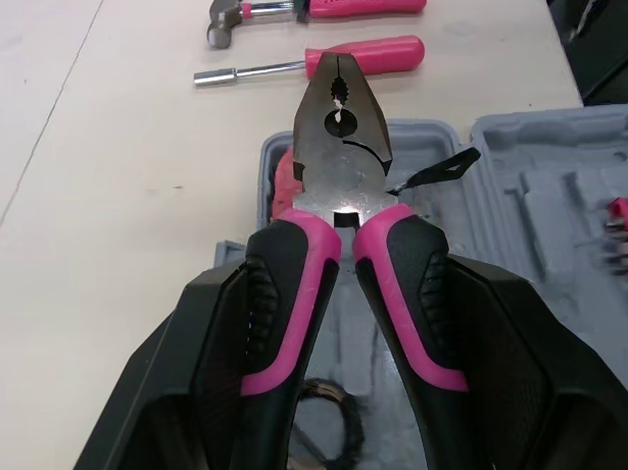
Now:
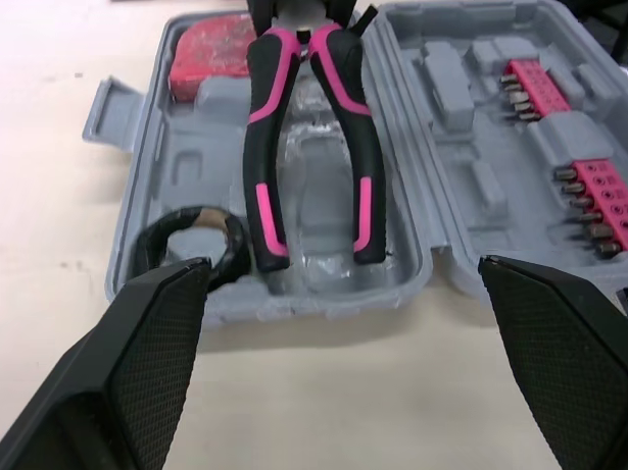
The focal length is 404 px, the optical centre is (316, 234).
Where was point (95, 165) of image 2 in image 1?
hidden
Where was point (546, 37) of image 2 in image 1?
out of view
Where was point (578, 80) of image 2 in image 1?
out of view
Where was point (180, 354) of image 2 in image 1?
on the gripper
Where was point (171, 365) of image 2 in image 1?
on the gripper
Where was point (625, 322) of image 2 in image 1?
on the gripper
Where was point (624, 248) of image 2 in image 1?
out of view
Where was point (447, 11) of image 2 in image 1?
[549, 124]
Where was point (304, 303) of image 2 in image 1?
out of view
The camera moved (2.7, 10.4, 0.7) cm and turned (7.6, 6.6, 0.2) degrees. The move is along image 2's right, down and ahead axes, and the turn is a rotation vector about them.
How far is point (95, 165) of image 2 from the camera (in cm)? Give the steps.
In image 1: hidden, so can't triangulate
Depth by eye ≈ 19.9 cm
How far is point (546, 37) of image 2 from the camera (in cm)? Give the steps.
In image 1: out of view, so can't triangulate
Depth by eye ≈ 23.9 cm
